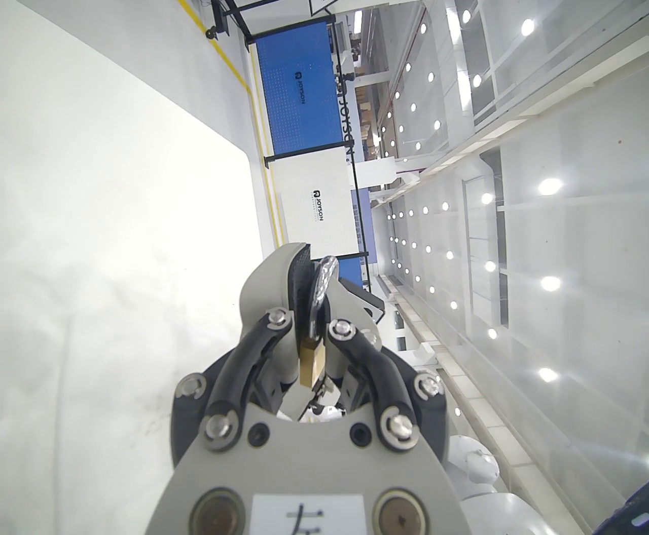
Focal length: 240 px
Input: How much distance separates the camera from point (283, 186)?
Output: 3371 mm.
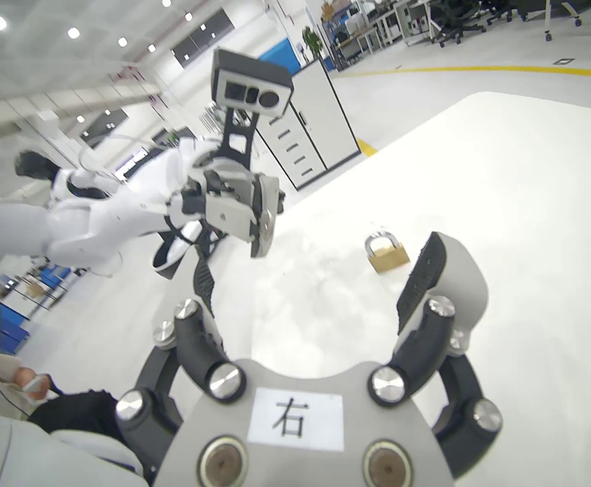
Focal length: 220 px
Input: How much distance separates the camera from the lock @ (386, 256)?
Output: 269 mm.
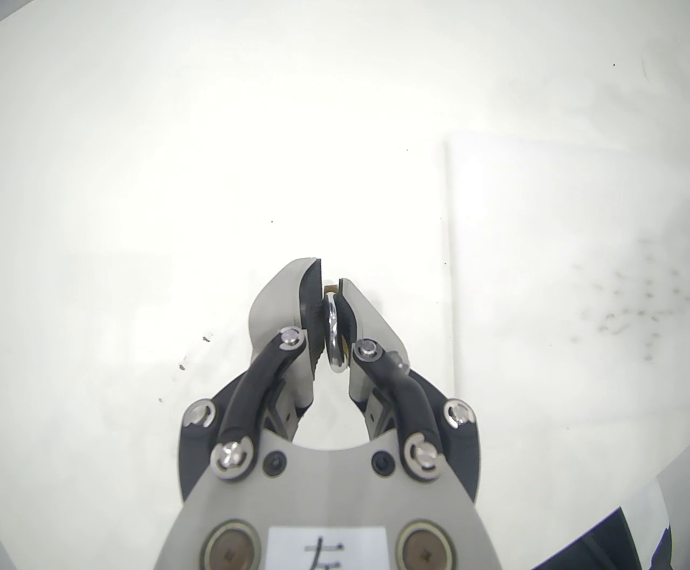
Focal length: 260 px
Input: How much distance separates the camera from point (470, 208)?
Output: 177 mm.
